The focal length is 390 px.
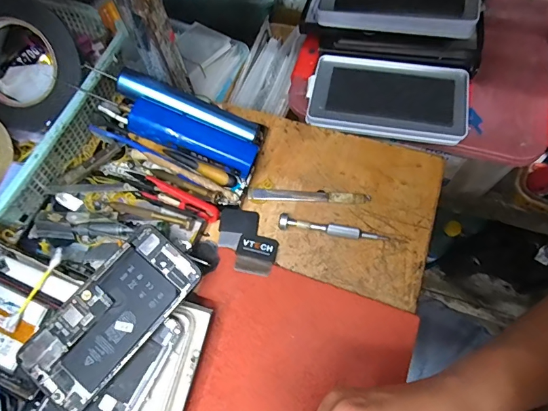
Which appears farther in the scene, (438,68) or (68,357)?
(438,68)

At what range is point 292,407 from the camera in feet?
1.091

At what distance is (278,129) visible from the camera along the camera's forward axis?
1.482 ft

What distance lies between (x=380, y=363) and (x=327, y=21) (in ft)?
1.281

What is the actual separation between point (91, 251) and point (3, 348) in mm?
110

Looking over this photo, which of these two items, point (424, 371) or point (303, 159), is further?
point (424, 371)

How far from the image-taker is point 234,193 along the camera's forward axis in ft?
1.360

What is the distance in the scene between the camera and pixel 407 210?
15.88 inches

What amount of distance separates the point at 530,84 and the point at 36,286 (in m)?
0.610

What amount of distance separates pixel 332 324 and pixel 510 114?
1.129 ft

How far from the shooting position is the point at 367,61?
490 millimetres

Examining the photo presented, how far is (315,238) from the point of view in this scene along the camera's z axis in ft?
1.308

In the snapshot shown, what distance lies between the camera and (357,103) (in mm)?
471

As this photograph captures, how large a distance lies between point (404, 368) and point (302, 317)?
0.098 metres

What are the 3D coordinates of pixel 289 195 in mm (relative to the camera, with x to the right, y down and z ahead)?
(16, -11, 417)

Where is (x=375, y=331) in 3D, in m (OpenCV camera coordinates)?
(0.091, 0.114, 0.351)

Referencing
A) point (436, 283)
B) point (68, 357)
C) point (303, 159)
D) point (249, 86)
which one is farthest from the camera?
point (436, 283)

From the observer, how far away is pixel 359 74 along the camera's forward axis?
1.599 ft

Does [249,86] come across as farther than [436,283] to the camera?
No

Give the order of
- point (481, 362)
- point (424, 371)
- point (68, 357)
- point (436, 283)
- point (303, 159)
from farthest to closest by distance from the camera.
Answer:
point (436, 283)
point (424, 371)
point (303, 159)
point (68, 357)
point (481, 362)

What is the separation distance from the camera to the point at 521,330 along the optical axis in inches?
11.02

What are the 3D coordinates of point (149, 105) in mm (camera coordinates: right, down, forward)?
(-127, -102, 397)

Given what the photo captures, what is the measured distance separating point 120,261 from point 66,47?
0.222m
